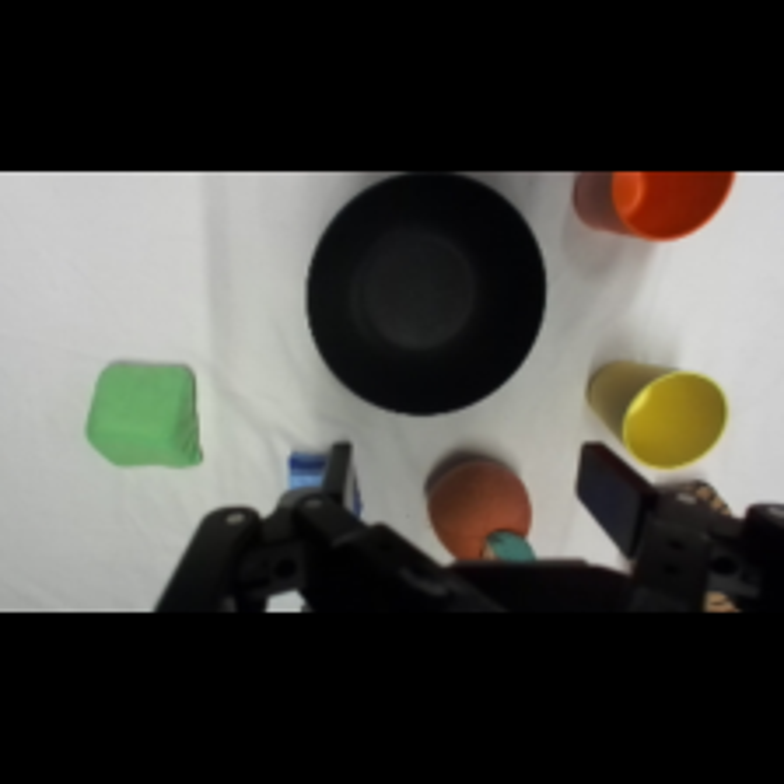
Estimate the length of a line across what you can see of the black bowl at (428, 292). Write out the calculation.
Physical size ≈ 17.6 cm
Edges: (309, 295), (544, 295)
Size in the image = 544 - 309 = 235 px
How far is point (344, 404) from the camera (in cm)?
39.8
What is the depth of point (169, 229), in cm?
35.3
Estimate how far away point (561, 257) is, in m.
0.363
